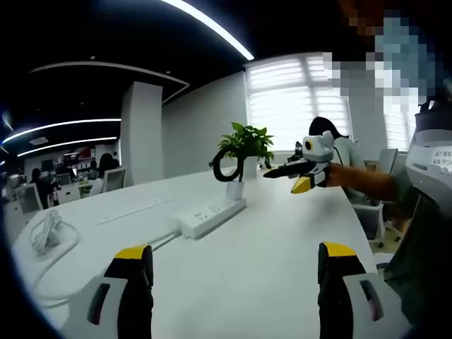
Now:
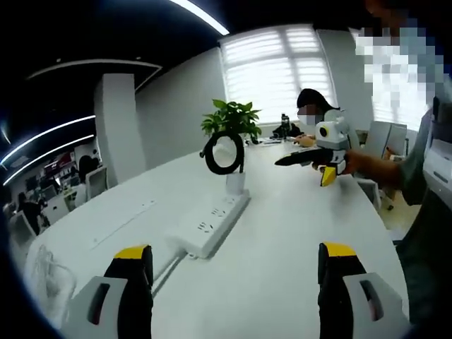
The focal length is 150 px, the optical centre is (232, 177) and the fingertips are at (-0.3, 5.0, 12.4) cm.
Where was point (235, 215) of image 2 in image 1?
[228, 215]
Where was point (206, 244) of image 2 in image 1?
[198, 227]
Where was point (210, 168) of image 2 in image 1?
[216, 176]
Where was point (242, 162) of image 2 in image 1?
[242, 172]
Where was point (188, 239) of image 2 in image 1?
[185, 220]
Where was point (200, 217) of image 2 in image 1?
[198, 209]
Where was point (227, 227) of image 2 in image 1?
[219, 220]
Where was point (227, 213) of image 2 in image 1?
[222, 210]
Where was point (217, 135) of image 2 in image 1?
[225, 150]
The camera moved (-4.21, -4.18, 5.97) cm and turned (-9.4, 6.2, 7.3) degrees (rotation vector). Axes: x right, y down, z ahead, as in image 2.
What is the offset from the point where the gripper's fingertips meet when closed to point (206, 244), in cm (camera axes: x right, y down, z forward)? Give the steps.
Same point in image 1: (198, 227)
Lens distortion: too large to triangulate
Estimated depth ≈ 20.2 cm
Right of the camera ≈ -3.8 cm
Down from the camera ≈ 9.9 cm
From the fingertips = (right, down, depth) - fingertips = (-3.8, 9.9, 20.2) - (-0.3, 5.0, 12.4) = (-3.5, 4.9, 7.8) cm
Between the fingers? no
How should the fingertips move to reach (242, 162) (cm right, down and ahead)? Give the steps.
Same point in image 1: (242, 172)
Lens distortion: small
With the camera's turn undone = (242, 172) rotated by (9.4, -6.2, -7.3) degrees = (223, 147)
Disparity in x = 223 - 242 = -19 px
Pixels from centre = 223 - 232 = -9 px
Depth = (focal length × move right - pixels from centre × move ahead) / disparity = (150 × (-4.21) - (-9) × 5.97) / (-19) = (-631.5 - (-53.73)) / (-19) = -577.77 / (-19) = 30.4 cm
Right of the camera = (x - centre x) × depth / focal length = (242 - 232) × 30.4 / 150 = 2.0 cm
Down from the camera = (y - centre y) × depth / focal length = (162 - 177) × 30.4 / 150 = -3.0 cm
From the fingertips = (right, down, depth) - fingertips = (2.0, -3.0, 30.4) - (-0.3, 5.0, 12.4) = (2.3, -8.0, 18.0) cm
Between the fingers? no
